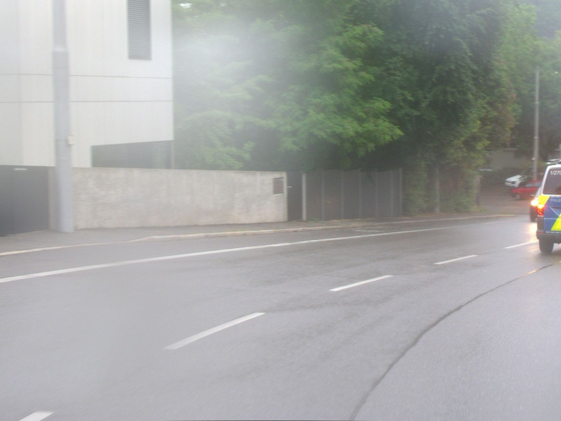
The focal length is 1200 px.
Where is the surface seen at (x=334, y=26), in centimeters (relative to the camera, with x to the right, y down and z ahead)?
(172, -577, 3799)

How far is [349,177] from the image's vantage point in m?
40.4

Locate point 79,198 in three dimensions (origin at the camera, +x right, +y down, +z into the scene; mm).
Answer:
(-4110, -245, 24443)

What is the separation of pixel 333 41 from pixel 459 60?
14.8 ft

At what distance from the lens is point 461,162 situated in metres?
49.3

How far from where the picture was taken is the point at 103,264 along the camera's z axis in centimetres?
1936

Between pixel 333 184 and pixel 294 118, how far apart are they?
3.03 m

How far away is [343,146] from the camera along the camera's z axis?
1593 inches

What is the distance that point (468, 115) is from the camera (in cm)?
4158

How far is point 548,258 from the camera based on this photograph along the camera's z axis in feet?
81.7

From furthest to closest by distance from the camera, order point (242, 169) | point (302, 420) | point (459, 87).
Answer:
1. point (459, 87)
2. point (242, 169)
3. point (302, 420)

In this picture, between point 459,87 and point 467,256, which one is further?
point 459,87

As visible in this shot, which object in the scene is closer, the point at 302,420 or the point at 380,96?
the point at 302,420

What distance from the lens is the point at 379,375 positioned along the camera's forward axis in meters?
10.0

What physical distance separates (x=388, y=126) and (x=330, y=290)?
2169 centimetres

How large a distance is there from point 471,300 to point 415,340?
396cm

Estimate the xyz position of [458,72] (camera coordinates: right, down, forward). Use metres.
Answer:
(5.88, -4.53, 39.70)

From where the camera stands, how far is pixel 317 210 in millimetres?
37573

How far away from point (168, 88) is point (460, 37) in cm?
1183

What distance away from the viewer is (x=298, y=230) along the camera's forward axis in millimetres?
31901

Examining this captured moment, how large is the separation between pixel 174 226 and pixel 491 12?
15.4 meters

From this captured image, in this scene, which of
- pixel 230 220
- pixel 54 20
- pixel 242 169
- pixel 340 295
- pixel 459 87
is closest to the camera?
pixel 340 295

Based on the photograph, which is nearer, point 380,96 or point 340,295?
point 340,295
